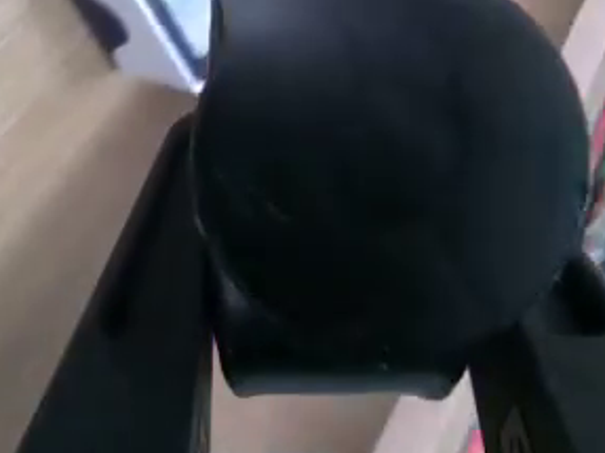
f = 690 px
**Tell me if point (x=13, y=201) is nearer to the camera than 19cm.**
No.

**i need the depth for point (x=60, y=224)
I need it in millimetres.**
Its depth is about 412mm.

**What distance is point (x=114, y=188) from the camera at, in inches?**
I'd say 17.6in.

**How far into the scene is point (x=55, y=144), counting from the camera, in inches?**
Approximately 15.1in.

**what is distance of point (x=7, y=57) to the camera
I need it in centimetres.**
I'd estimate 33.1cm.

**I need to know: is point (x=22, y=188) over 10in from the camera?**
Yes.

